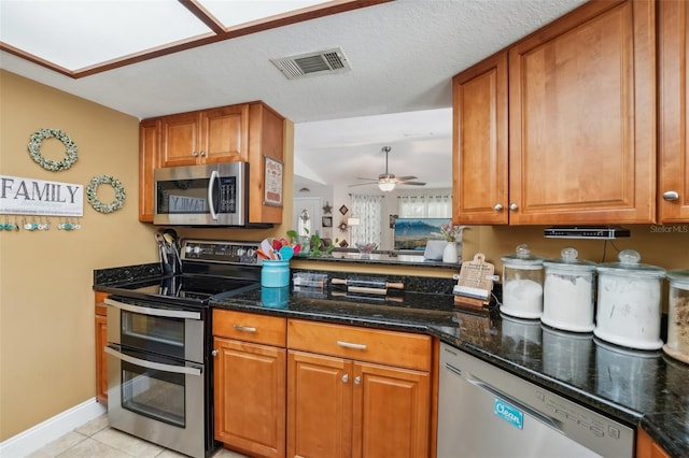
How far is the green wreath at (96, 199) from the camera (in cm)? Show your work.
Endpoints: (86, 194), (125, 194)
True size ~ 26.9 cm
Size in pixels = 125 - 86 = 39 px
Focal length ~ 300 px
Depth = focal length * true size / size in pixels = 300 * 26.9 / 39 = 206.9 cm
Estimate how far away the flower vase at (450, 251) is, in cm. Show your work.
Endpoints: (450, 241), (450, 263)
True size ~ 13.7 cm
Size in pixels = 263 - 241 = 22 px
Depth = focal length * true size / size in pixels = 300 * 13.7 / 22 = 186.8 cm
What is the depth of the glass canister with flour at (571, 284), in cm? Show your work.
Endpoints: (569, 247), (567, 331)
True size ~ 33.9 cm
Size in pixels = sqrt((569 - 567)**2 + (331 - 247)**2) = 84 px
Depth = focal length * true size / size in pixels = 300 * 33.9 / 84 = 121.1 cm
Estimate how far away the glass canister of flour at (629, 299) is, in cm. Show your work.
Endpoints: (630, 249), (631, 348)
True size ~ 34.7 cm
Size in pixels = sqrt((631 - 630)**2 + (348 - 249)**2) = 99 px
Depth = focal length * true size / size in pixels = 300 * 34.7 / 99 = 105.2 cm
